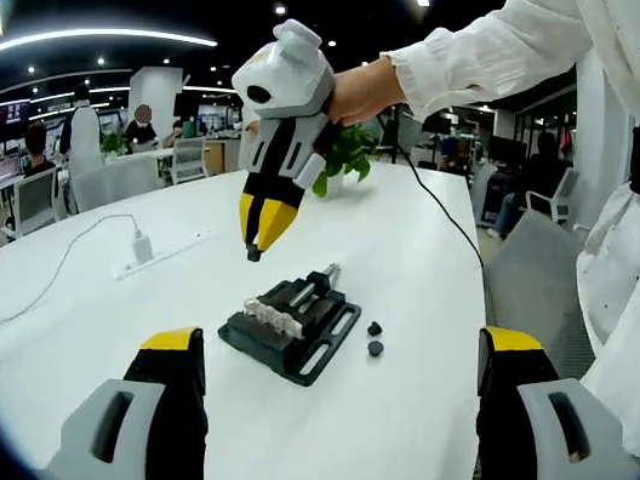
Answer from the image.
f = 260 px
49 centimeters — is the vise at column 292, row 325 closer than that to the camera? Yep
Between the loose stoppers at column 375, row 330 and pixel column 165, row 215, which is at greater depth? pixel column 165, row 215
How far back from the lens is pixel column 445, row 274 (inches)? Roughly 17.6 inches.
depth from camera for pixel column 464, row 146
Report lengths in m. 4.149 meters.
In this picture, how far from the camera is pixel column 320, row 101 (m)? Roughly 0.201 meters from the viewpoint.
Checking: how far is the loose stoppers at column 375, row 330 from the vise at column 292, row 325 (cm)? roughly 10.9 centimeters
